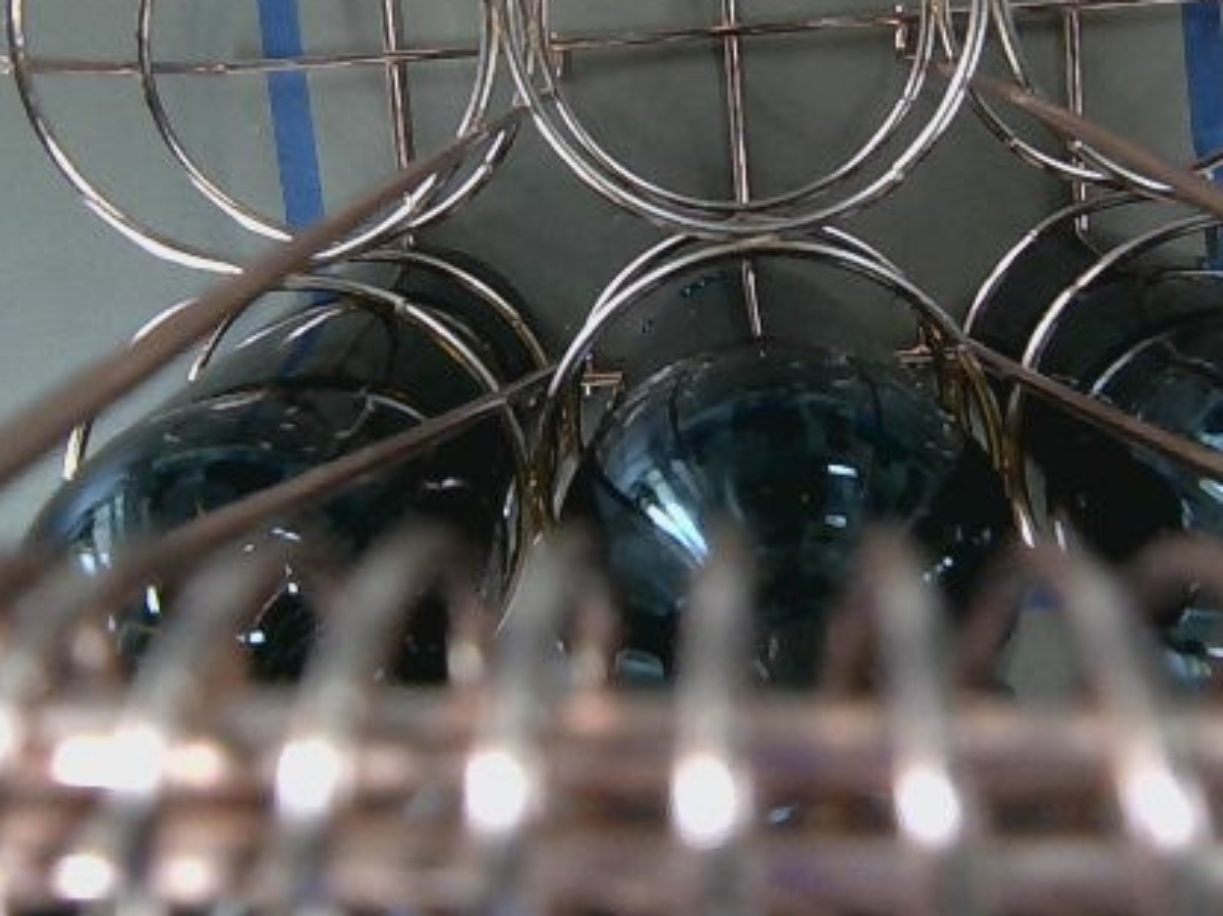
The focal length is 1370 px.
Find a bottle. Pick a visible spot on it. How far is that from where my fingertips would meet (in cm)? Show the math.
Where the fingertips would meet: pixel (811, 755), depth ≈ 16.0 cm
Bottle: pixel (800, 446), depth ≈ 19.5 cm
Ahead = object depth - fingertip depth = 19.5 - 16.0 = 3.5 cm
Right of the fingertips ≈ 0.1 cm
Down from the fingertips ≈ -3.1 cm
Straight-line distance = sqrt(ahead^2 + right^2 + down^2) = sqrt(3.5^2 + 0.1^2 + (-3.1)^2) = 4.7 cm
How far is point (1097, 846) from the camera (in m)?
0.105
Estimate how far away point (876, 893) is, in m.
0.107
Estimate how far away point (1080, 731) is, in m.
0.090
